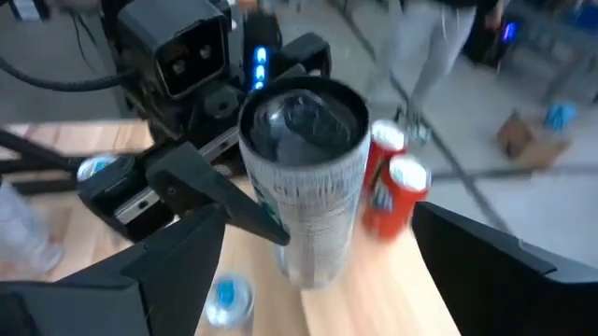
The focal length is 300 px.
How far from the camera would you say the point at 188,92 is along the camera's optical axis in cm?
18.6

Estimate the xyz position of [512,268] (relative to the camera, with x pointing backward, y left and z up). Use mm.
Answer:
(-65, -47, -22)

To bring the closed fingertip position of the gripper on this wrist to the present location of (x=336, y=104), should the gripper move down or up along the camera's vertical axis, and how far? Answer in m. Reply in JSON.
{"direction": "up", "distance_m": 0.044}

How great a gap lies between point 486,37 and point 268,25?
222.4 centimetres

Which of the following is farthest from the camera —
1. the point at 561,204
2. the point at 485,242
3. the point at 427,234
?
the point at 561,204

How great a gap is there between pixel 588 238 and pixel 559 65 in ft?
6.25

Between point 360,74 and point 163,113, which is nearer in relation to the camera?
point 163,113

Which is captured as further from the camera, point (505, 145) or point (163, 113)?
point (505, 145)

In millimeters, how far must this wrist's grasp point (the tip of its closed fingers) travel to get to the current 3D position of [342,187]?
22

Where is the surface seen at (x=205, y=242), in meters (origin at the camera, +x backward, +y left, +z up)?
(-0.087, 0.027, -0.022)

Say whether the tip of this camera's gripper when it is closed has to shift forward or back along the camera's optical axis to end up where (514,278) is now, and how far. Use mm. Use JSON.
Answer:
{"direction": "back", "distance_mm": 45}

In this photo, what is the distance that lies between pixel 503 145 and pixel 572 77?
3.246 feet

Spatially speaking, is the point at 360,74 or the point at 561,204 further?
the point at 360,74

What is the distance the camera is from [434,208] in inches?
3.80

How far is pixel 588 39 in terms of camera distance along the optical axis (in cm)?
224.9

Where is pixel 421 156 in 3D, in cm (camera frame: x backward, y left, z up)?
(-197.1, -81.2, 5.8)

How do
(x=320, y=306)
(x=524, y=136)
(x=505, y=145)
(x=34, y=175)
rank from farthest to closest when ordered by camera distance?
(x=505, y=145)
(x=524, y=136)
(x=34, y=175)
(x=320, y=306)

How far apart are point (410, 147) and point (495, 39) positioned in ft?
5.61

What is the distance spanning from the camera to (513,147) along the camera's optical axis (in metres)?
2.02

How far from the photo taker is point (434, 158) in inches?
77.56

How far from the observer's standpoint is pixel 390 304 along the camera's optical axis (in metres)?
0.39

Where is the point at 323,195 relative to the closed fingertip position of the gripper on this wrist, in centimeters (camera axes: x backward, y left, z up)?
(-1.6, 0.0, 0.6)

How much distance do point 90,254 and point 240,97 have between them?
0.39m

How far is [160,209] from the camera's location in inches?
7.61

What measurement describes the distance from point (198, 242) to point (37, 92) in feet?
8.62

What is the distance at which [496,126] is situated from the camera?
2.31 metres

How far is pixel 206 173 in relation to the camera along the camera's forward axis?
0.522ft
